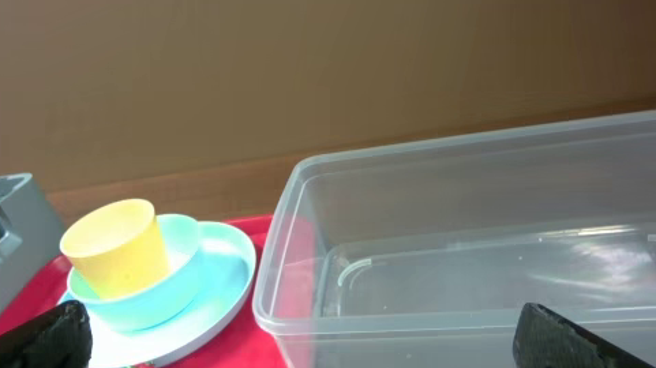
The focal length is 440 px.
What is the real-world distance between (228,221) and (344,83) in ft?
0.796

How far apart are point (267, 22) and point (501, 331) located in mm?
465

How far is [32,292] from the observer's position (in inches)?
17.00

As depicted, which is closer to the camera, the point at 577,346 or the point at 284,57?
the point at 577,346

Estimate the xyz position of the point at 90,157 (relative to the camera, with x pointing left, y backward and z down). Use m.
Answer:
(0.366, -0.659, -0.041)

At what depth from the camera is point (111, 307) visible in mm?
338

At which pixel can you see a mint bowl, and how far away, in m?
(183,274), 0.353 m

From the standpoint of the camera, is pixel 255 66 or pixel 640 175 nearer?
pixel 640 175

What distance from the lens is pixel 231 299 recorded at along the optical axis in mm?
372

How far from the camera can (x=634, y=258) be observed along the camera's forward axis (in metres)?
0.351

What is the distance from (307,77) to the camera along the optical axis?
0.584 metres

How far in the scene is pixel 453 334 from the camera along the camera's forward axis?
8.26 inches

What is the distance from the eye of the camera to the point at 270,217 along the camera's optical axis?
47.8cm

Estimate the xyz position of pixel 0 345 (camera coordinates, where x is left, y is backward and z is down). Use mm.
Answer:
(52, -69, 26)

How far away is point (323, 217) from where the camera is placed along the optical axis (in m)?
0.391

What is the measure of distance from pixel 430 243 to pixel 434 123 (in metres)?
0.255

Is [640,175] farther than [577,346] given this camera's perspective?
Yes

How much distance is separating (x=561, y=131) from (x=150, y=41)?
0.493 m
